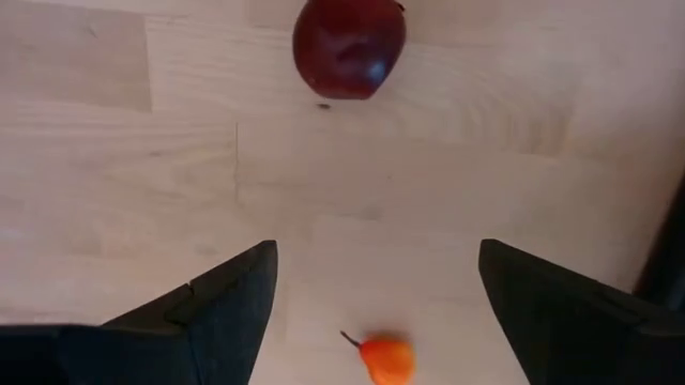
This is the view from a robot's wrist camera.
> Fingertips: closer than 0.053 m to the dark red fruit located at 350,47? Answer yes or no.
no
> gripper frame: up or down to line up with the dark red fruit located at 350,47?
up
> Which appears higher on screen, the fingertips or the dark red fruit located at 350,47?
the dark red fruit located at 350,47
